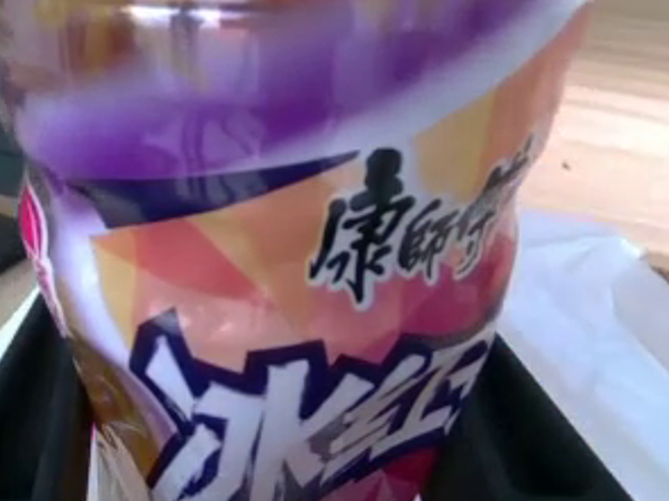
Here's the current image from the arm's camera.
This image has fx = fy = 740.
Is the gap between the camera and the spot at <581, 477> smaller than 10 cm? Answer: Yep
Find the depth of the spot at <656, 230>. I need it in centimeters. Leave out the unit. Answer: 39.3
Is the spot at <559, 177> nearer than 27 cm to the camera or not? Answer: Nope
